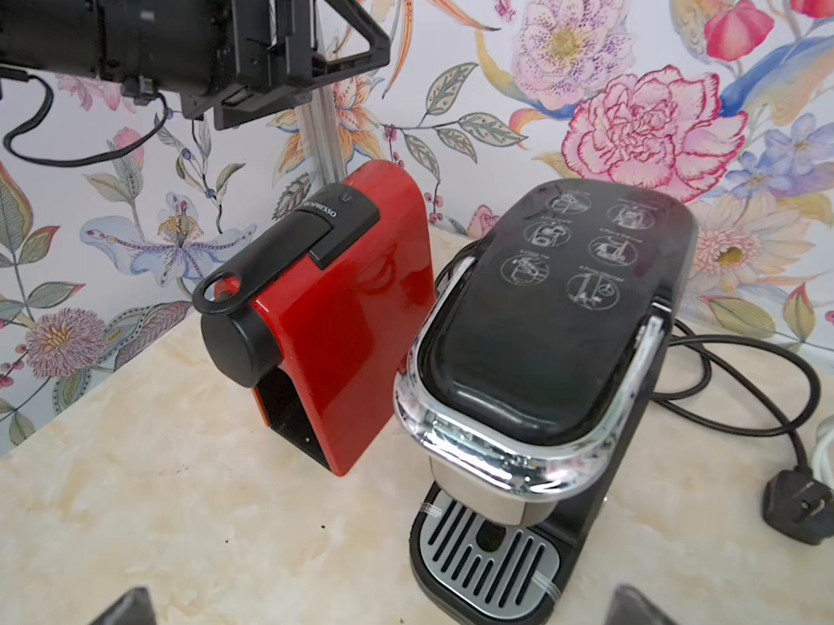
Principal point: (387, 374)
How far is the plug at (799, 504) from the closed-fingertip point along each camera axis (x forward, y right, z up)? Report x, y, z in centimetres, measured from the fingertips. (25.9, 32.3, -5.5)
